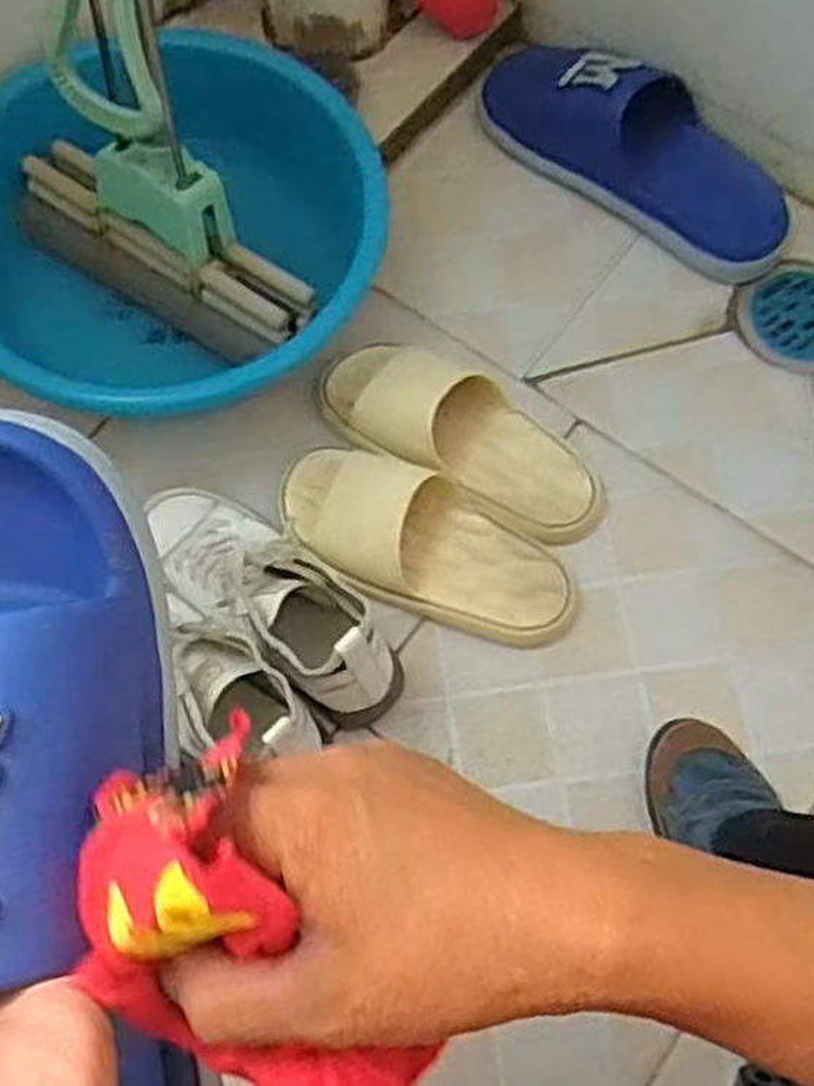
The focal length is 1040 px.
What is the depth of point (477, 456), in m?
0.763
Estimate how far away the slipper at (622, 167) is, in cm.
88.7
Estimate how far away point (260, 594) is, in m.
0.685
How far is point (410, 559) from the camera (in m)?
0.720
